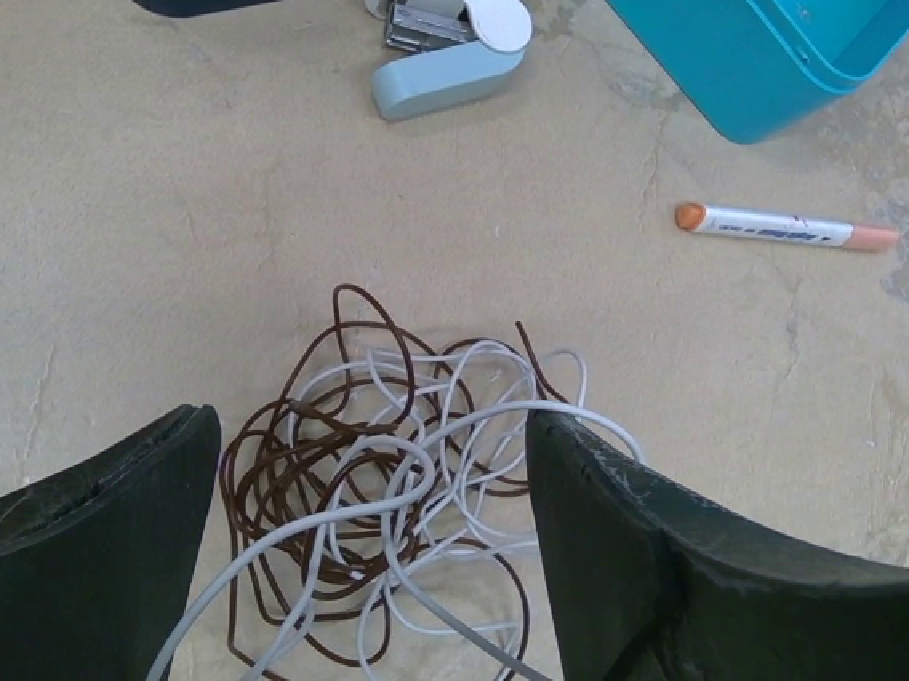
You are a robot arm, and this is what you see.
Query: Explaining to a person looking back at the camera: is the stapler at (458, 21) on their right or left relative to the pen at (703, 218)?
Result: right
Query: A card covers exactly one half of the image, left or right. Which half must it be if the pen at (703, 218) is showing?
Result: left
Query: Suppose the photo is turned upside down. Does the stapler at (458, 21) end up nearer the bottom than the pen at (703, 218)?
Result: yes
